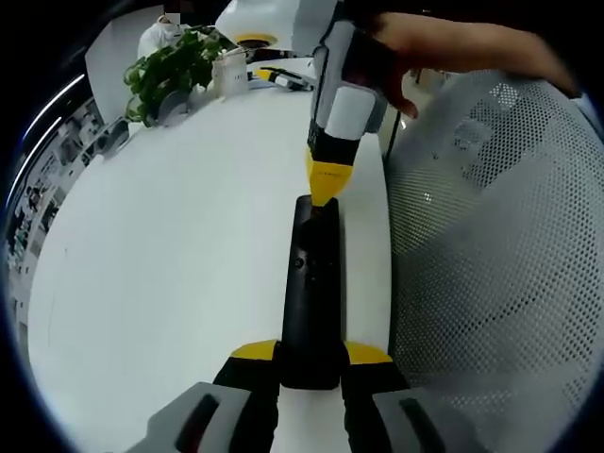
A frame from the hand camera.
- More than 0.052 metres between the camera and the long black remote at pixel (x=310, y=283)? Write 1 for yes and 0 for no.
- 1
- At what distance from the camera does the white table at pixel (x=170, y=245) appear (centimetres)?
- That's 16.2 centimetres.
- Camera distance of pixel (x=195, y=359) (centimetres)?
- The camera is 11.0 centimetres from pixel (x=195, y=359).
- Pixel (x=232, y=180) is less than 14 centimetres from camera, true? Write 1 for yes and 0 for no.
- 0
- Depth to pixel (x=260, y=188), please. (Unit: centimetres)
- Roughly 19.7 centimetres from the viewpoint.
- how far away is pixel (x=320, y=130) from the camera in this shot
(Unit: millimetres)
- Roughly 100 millimetres.
